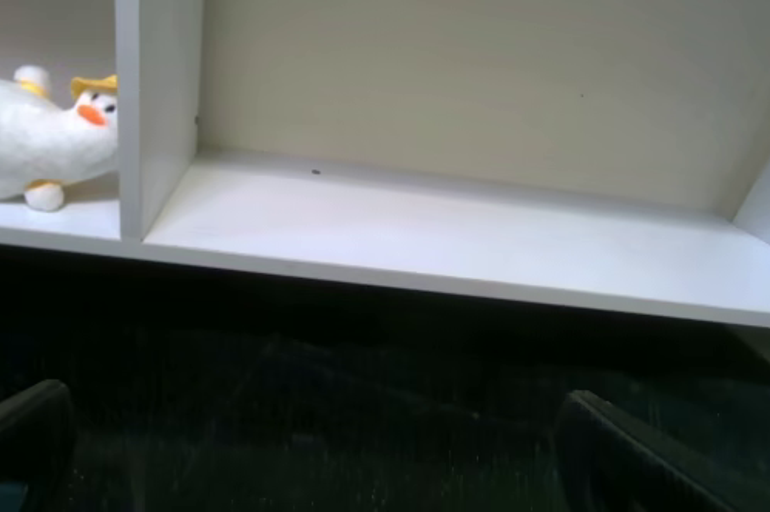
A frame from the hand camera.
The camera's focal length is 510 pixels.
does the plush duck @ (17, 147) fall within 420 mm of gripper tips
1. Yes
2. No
1.
